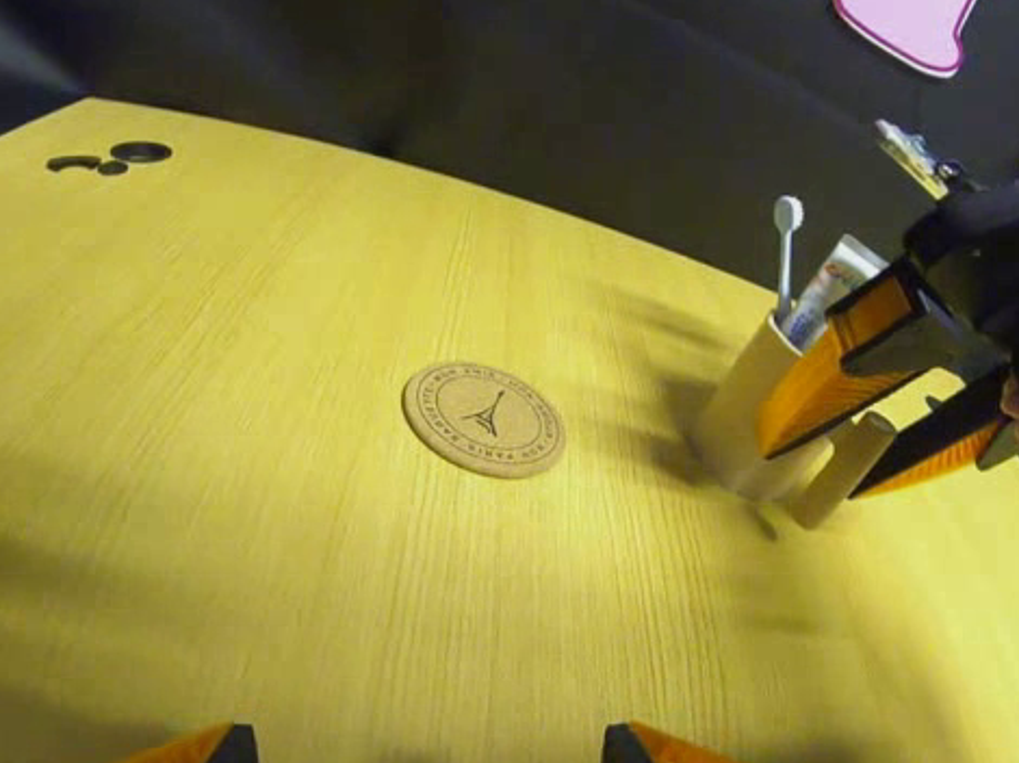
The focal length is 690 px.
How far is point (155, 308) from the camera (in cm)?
35.5
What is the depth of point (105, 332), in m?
0.328
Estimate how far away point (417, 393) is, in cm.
36.2
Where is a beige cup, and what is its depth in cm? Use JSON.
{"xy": [727, 443], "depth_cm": 38.0}
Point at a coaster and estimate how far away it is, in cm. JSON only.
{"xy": [486, 421], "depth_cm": 36.1}
